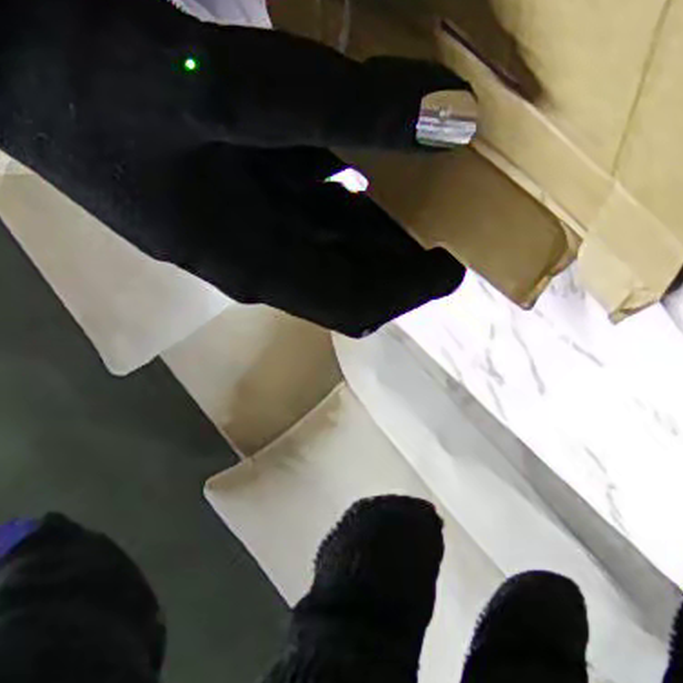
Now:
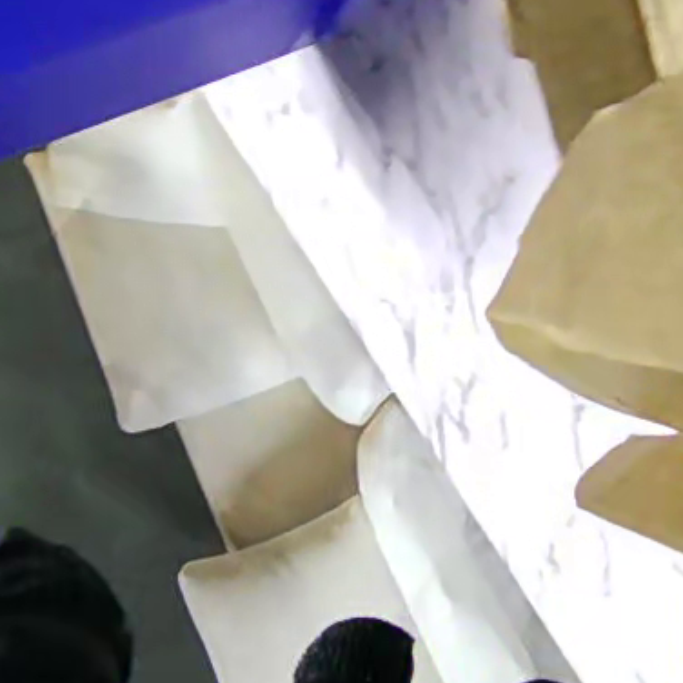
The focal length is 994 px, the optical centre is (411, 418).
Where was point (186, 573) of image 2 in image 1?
[209, 487]
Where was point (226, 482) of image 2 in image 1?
[220, 397]
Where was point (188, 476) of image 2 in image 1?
[184, 401]
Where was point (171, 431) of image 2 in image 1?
[158, 364]
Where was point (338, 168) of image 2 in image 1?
hidden
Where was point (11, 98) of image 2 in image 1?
out of view
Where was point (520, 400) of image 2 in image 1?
hidden
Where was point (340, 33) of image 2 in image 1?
out of view
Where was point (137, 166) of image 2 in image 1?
hidden
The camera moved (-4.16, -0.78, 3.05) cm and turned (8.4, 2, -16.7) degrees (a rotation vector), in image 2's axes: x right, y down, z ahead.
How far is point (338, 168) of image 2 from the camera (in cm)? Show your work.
Same point in image 1: hidden, so can't triangulate
Depth by eye ≈ 48.6 cm
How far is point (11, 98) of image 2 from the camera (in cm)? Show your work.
Same point in image 1: out of view, so can't triangulate
Depth by eye ≈ 32.0 cm
